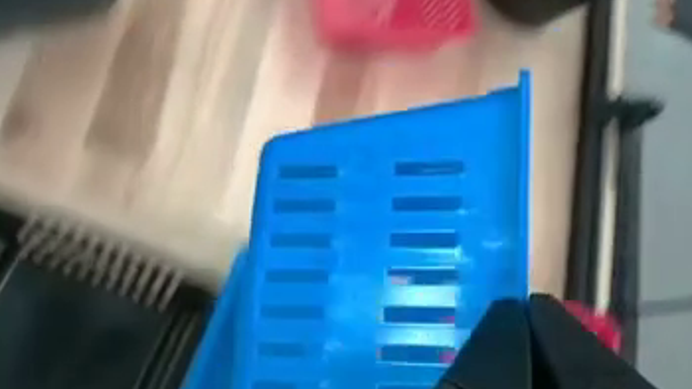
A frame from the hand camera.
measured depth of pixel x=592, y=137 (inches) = 20.7
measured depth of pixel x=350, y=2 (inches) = 19.6
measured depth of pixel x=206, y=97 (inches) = 17.6
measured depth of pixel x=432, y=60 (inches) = 20.1
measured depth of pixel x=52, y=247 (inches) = 13.0
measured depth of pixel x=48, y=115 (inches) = 16.3
